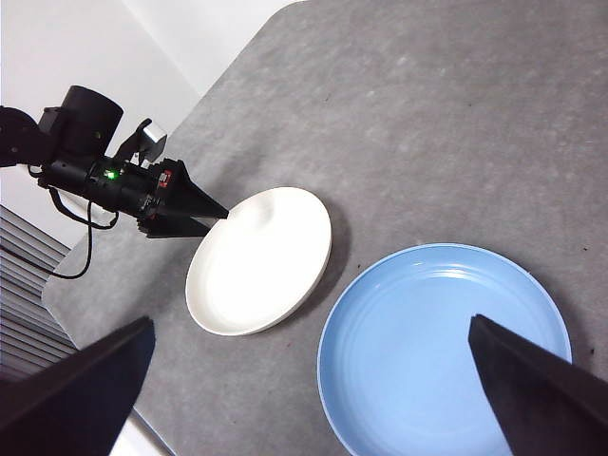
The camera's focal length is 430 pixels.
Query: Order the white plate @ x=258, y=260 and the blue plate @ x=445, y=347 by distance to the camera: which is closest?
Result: The blue plate is nearer the lens.
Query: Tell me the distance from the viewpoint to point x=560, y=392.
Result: Close to 8.3 centimeters.
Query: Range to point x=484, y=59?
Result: 54.4 centimeters, roughly.
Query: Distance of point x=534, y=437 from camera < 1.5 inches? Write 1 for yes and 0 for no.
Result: 0
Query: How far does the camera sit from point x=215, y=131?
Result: I'd say 76.5 centimeters.
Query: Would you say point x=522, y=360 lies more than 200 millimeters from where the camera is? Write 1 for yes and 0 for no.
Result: 0
